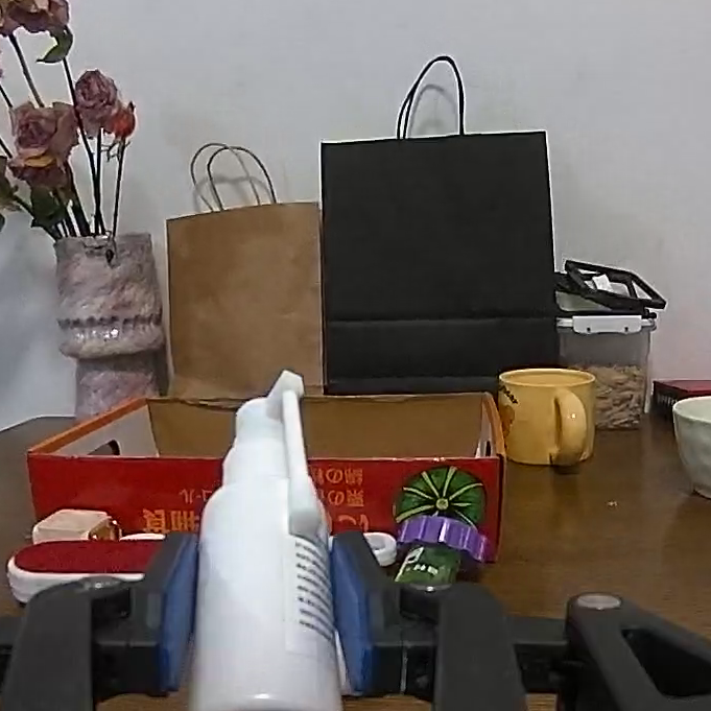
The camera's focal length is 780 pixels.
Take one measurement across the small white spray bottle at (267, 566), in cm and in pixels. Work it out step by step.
Actual span ≈ 2.2 cm
Endpoints: (199, 566), (328, 566)
Span in pixels = 328 − 199 = 129 px
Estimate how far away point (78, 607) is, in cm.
8.9
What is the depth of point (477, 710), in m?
0.07
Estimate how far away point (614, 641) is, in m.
0.08
